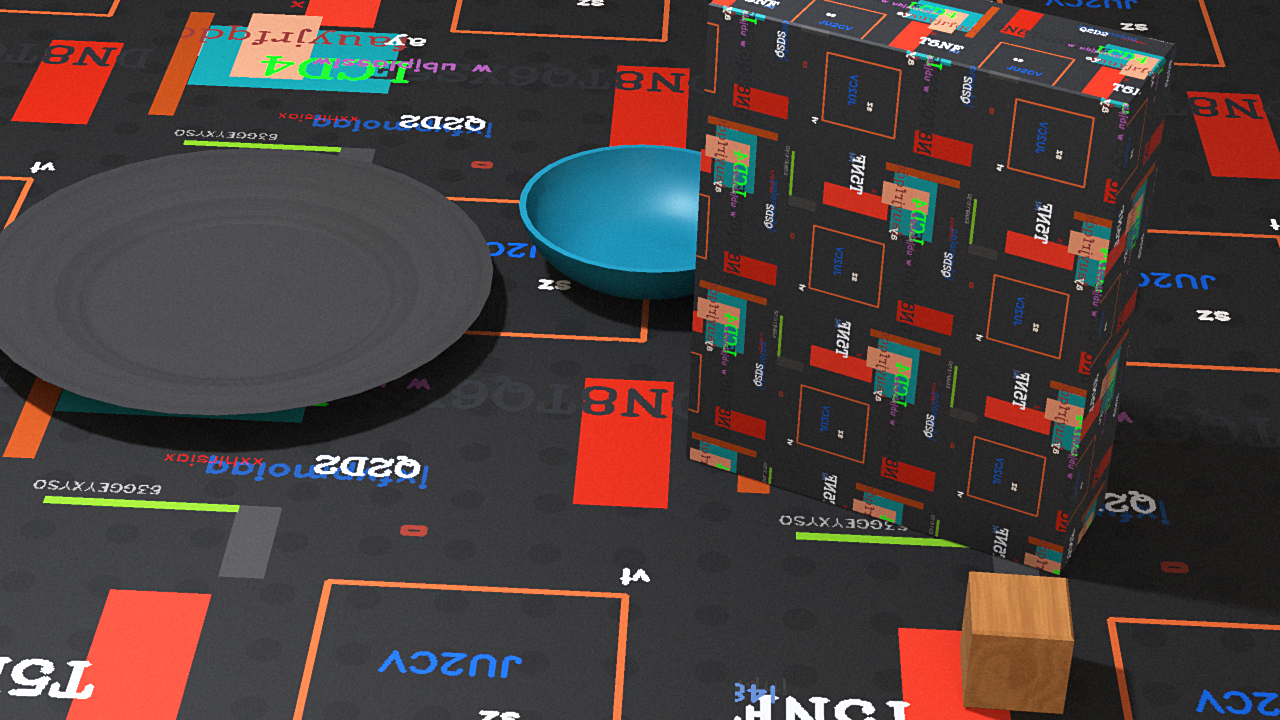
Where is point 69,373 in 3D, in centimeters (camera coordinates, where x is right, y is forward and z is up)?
(-23.7, 108.1, -0.6)

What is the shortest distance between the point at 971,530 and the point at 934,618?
49 mm

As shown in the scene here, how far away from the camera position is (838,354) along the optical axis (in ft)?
3.305

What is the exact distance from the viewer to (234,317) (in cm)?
114.1

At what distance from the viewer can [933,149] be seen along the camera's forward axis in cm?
94.3

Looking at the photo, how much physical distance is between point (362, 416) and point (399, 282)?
9.8 centimetres

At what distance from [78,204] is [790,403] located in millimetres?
371

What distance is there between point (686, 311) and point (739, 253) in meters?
0.161

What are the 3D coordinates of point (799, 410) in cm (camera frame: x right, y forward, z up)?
(6.3, 102.9, -2.0)

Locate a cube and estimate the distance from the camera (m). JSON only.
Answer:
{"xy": [1016, 642], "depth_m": 0.924}

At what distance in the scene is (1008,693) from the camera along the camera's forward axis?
93.7 centimetres

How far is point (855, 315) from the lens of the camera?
3.263 feet

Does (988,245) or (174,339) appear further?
(174,339)

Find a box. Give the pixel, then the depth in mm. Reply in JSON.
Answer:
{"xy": [923, 259], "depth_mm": 968}

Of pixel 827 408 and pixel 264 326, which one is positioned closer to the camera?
pixel 827 408

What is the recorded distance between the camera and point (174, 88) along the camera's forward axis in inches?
52.36

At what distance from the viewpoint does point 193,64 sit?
1353mm

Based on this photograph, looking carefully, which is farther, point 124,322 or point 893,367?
point 124,322

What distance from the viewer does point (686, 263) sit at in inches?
46.93
